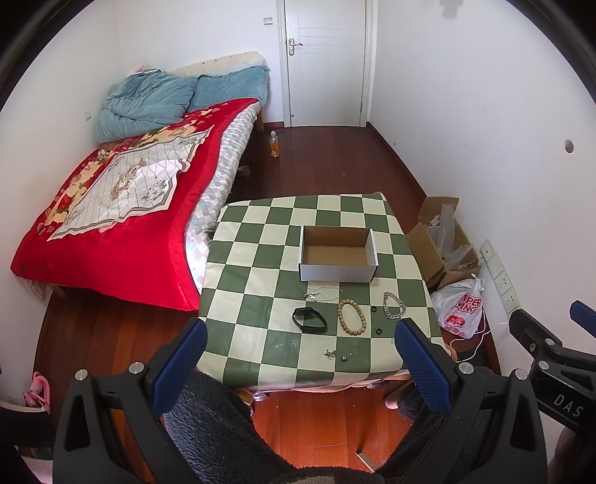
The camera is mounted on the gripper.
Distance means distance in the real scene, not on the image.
Prompt: Distance between pixel (337, 172) and pixel (107, 311) please
A rough figure will do.
Response: Around 1768 mm.

Prompt: Which is nearest the camera out of pixel (107, 196) and pixel (189, 76)?
Response: Pixel (107, 196).

Prompt: If you measured from the camera, would pixel (409, 125) or pixel (107, 311) be closer?
Response: Pixel (107, 311).

Prompt: How far do you reckon pixel (135, 203) is from pixel (107, 196)? A rough figure will do.
Response: Around 367 mm.

Prompt: Please tell me whether pixel (154, 267) or pixel (337, 172) is farther from the camera.
Response: Pixel (337, 172).

Prompt: How far do you reckon pixel (154, 267) is from pixel (409, 125)? A rough figure will do.
Response: Around 1759 mm.

